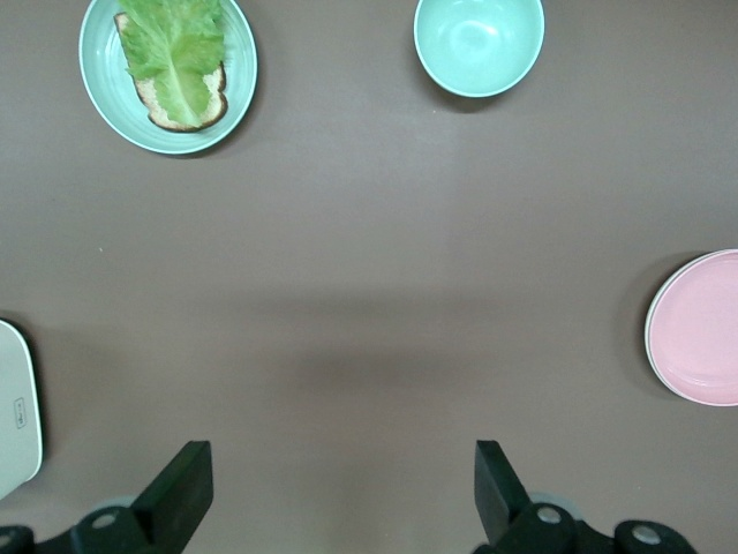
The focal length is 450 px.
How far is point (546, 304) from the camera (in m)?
0.564
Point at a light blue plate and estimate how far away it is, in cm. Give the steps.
Pixel: (477, 46)
Edges: (416, 48), (540, 48)
Size in pixels = 540 - 416 = 124 px
True size ≈ 13.1 cm
Distance = focal length × true size / size in pixels = 450 × 13.1 / 124 = 47.5 cm
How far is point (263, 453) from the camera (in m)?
0.608
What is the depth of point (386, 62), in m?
0.518
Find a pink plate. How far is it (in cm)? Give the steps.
Pixel: (693, 314)
Edges: (691, 262), (691, 399)
Size in pixels = 399 - 262 = 137 px
True size ≈ 17.6 cm
Distance = focal length × true size / size in pixels = 450 × 17.6 / 137 = 57.8 cm
